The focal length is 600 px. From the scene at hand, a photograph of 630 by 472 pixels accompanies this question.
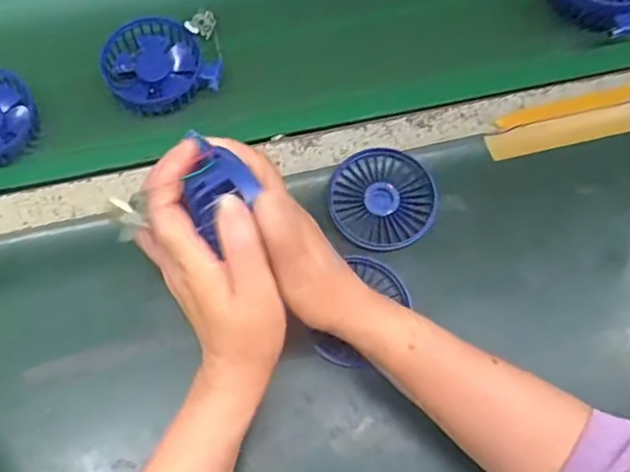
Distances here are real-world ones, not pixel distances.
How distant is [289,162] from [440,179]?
131 mm

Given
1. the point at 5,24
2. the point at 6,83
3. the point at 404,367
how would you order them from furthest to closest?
the point at 5,24 > the point at 6,83 > the point at 404,367

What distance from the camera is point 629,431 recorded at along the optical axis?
397mm

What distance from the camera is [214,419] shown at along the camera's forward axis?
13.83 inches

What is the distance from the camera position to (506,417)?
38.6 centimetres

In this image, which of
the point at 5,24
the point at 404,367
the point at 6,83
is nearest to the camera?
the point at 404,367

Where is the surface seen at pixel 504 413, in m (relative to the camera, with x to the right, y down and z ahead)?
(0.119, 0.112, 0.386)

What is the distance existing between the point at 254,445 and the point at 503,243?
273 millimetres

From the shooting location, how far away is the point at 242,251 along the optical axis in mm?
337

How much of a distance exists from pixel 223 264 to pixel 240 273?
0.011 m

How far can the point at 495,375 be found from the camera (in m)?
0.390

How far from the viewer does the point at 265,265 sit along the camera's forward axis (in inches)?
13.52

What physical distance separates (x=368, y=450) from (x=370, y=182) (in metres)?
0.219

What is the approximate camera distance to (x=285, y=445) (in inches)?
18.13

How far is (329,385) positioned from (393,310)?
0.111 meters

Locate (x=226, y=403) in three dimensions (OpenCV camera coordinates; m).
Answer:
(-0.054, 0.101, 0.351)

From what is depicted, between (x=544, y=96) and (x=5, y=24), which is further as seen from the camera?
(x=5, y=24)

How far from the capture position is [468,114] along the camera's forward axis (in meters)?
0.556

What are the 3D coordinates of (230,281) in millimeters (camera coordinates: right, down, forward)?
(-49, 26, 337)

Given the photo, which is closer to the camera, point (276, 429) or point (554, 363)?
point (276, 429)

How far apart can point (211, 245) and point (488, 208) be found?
0.916 ft

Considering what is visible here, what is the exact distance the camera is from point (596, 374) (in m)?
0.538
